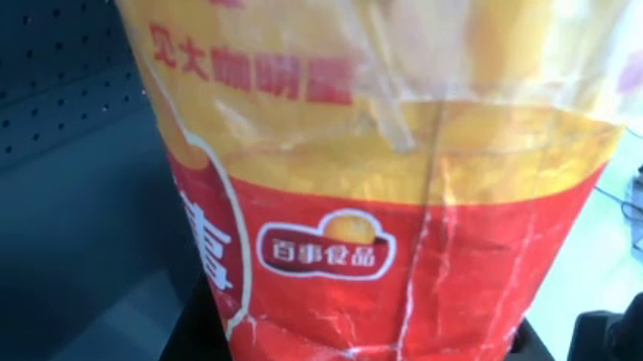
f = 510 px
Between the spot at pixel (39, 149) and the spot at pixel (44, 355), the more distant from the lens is the spot at pixel (39, 149).
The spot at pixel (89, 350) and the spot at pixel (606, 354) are 0.462 m apart.
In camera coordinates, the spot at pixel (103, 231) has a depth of 0.353 m.
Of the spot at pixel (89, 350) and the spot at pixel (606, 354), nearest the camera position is the spot at pixel (89, 350).
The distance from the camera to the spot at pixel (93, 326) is 0.295 m.
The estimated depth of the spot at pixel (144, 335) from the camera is 0.305 m.
